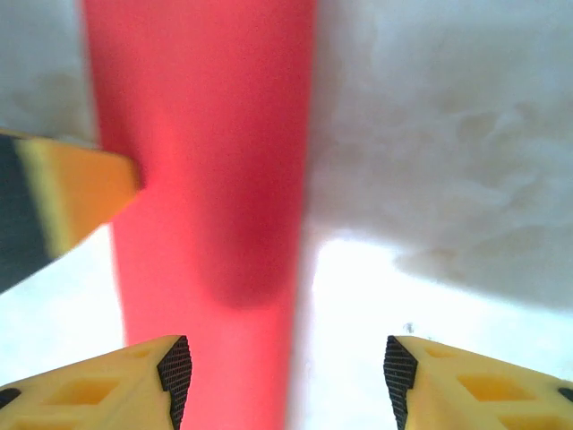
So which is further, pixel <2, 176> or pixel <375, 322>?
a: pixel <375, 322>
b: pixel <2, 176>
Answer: a
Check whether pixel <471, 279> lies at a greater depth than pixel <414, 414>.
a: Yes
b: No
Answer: a
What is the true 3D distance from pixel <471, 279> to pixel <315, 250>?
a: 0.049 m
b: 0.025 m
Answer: a
